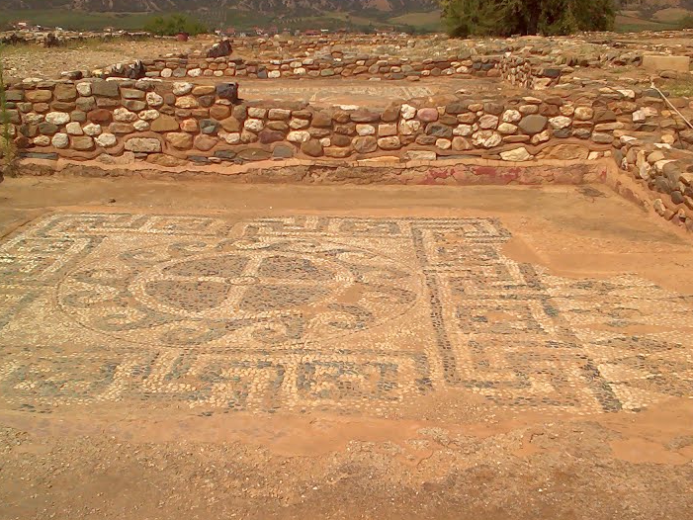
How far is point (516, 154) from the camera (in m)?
7.348
